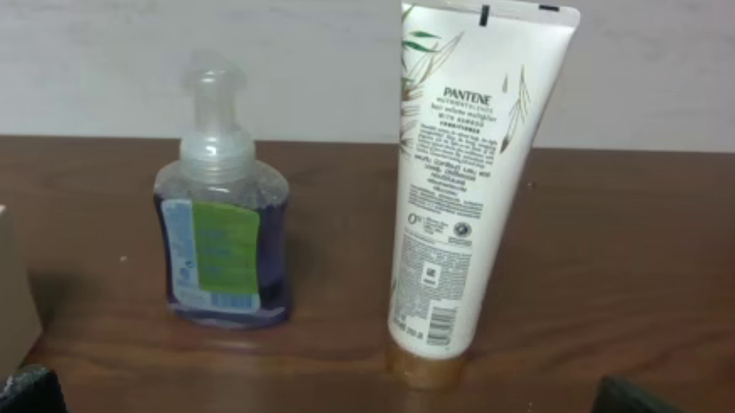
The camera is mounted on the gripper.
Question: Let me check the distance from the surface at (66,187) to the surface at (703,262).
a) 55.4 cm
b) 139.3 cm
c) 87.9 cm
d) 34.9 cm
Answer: a)

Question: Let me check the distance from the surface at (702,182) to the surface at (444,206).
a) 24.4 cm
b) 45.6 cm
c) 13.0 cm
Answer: b)

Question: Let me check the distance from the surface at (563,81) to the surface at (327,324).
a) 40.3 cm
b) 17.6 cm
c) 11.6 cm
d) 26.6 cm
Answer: a)

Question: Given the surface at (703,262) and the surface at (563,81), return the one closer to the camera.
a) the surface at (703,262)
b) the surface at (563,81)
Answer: a)

